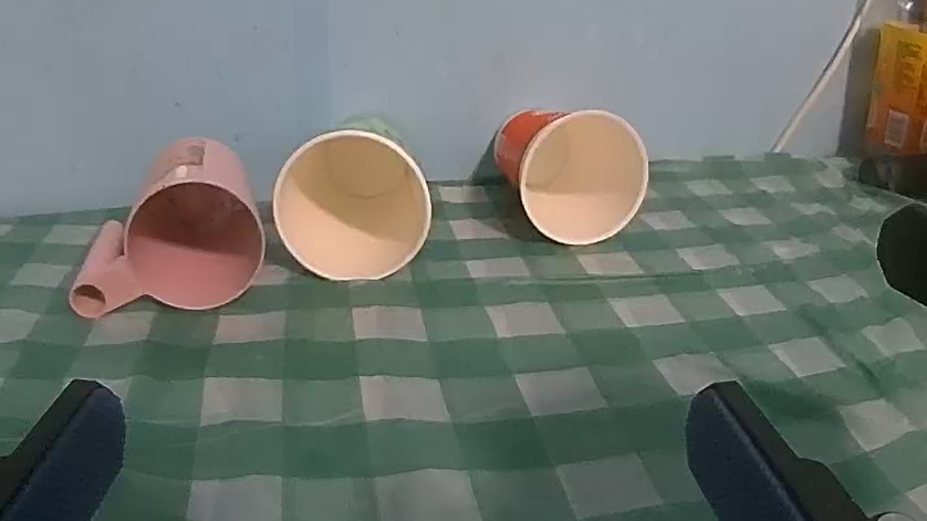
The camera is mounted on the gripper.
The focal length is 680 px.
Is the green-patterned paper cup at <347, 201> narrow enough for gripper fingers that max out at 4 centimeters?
No.
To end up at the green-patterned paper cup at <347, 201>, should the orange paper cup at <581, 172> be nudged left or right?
Left.
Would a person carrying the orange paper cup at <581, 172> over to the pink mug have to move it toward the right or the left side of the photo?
Left.
